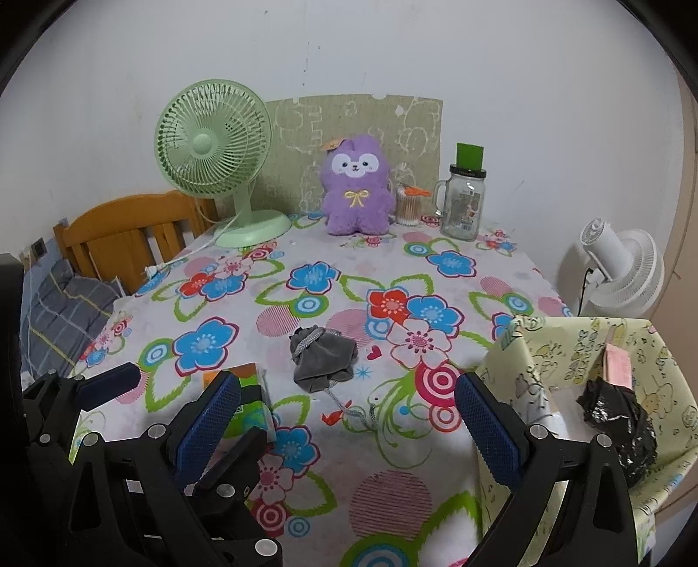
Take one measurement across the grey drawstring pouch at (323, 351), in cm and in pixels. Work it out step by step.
Real size ≈ 5.7 cm
Edge pixels: (321, 327), (328, 389)
Apparent size = √((328 − 321)² + (389 − 327)²) = 62 px
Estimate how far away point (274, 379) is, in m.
0.24
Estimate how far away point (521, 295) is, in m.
0.33
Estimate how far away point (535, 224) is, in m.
0.57
